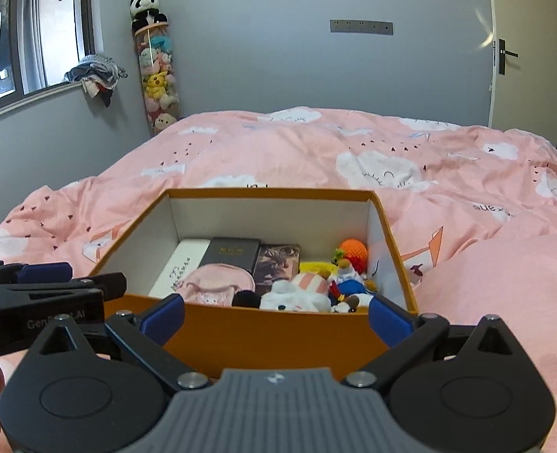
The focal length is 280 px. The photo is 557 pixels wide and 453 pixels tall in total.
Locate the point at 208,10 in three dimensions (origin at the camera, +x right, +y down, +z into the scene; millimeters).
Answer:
(-492, -1514, 1570)

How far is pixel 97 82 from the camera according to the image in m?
1.307

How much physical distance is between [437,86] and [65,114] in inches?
91.55

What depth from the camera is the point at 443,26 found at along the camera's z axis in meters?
1.346

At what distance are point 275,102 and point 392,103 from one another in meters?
0.806

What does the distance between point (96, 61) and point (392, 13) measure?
188.5 cm

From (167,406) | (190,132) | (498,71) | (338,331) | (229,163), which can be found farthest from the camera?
(498,71)

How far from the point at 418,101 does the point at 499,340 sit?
2018mm

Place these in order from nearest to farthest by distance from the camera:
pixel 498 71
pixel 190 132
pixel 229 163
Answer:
pixel 229 163
pixel 190 132
pixel 498 71

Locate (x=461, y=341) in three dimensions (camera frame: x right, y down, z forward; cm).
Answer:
(6.0, 3.7, 7.5)

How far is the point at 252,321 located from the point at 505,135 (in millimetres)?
1191

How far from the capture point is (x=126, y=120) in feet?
5.629

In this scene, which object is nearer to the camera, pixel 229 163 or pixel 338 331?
pixel 338 331

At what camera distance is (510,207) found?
0.421 metres

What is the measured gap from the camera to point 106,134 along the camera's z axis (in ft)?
5.119

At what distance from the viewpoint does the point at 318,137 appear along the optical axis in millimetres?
635

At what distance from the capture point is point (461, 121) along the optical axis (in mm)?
1649

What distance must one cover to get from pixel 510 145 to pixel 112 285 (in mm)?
1156

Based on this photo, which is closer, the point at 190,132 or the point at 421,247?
the point at 421,247

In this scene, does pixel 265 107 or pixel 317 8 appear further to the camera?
pixel 265 107

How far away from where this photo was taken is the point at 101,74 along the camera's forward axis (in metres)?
1.305

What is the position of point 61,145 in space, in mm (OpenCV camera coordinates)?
(-1205, -458, 1222)

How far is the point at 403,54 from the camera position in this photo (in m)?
1.527
